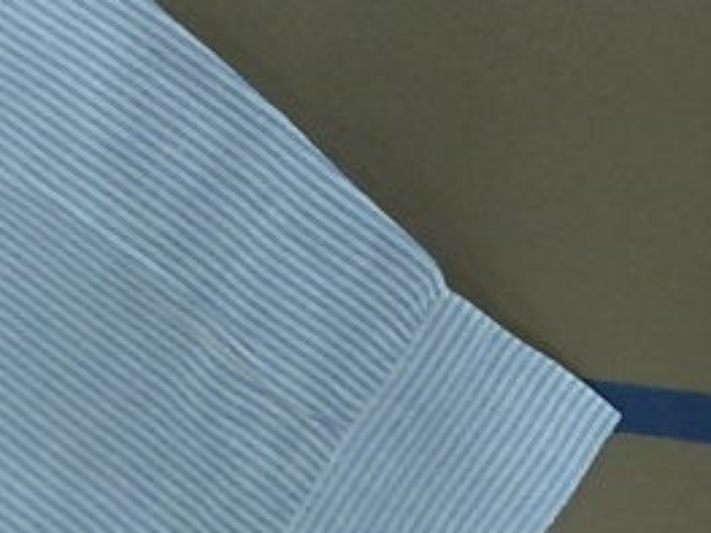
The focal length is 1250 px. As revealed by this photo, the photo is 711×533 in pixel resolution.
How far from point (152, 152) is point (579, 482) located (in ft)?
0.355

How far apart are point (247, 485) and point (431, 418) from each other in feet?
0.130

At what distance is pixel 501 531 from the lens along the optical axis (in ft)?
0.828

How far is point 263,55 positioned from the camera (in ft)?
0.826

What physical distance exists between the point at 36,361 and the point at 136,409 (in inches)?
0.91

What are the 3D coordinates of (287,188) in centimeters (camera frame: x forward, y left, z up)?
(24.9, 1.3, 1.6)

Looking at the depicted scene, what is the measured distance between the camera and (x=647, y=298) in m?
0.246

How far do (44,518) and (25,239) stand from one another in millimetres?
57

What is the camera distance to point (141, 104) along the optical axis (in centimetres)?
25.1

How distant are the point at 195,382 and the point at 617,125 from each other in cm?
9.9

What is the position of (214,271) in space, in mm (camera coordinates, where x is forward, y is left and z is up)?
(252, 28, -1)

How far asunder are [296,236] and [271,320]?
0.057 ft

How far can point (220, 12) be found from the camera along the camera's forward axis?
0.826 ft

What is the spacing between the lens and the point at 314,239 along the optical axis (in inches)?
9.82

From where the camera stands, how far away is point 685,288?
0.245 m

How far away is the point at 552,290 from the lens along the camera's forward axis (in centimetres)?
24.8

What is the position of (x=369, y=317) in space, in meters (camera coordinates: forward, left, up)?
(0.250, -0.003, -0.010)

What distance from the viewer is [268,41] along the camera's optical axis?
0.825 ft
